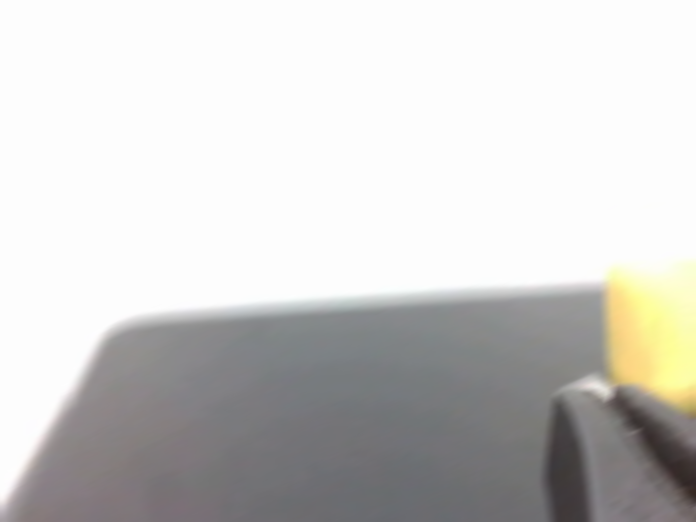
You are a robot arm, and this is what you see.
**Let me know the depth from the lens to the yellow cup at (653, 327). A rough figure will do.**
17 in

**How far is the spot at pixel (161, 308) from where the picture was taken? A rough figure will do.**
24 in

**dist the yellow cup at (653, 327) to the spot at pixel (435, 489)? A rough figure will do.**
7 in

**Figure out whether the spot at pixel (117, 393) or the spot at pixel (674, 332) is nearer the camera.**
The spot at pixel (674, 332)

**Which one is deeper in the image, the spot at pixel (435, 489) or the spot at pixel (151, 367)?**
The spot at pixel (151, 367)

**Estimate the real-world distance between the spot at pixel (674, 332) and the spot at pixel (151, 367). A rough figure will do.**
15 in

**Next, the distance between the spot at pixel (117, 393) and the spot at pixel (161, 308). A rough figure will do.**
5 in

